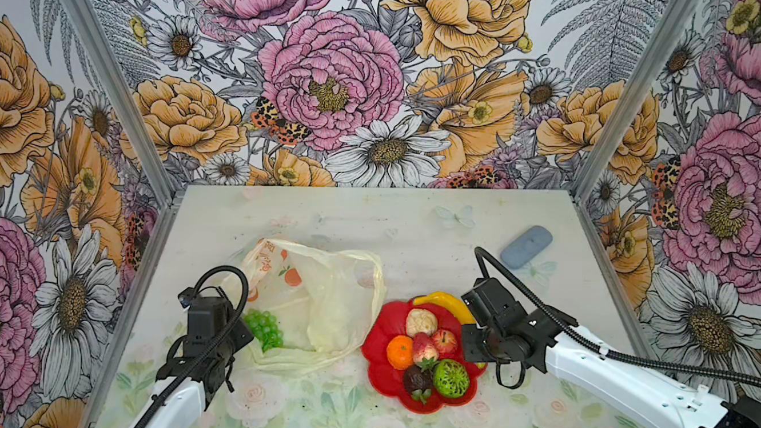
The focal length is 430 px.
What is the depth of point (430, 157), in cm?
119.0
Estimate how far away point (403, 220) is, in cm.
119.0
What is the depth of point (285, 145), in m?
1.155
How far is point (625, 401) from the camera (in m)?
0.495
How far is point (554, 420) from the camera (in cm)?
84.8
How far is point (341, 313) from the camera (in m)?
0.921
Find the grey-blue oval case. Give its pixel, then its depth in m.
(529, 244), 1.088 m
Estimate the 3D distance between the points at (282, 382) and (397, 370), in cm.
23.6
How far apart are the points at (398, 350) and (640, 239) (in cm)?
64.4
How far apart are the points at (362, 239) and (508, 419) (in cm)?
53.9
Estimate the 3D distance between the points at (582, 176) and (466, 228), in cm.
38.2
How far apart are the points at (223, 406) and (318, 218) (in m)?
0.527
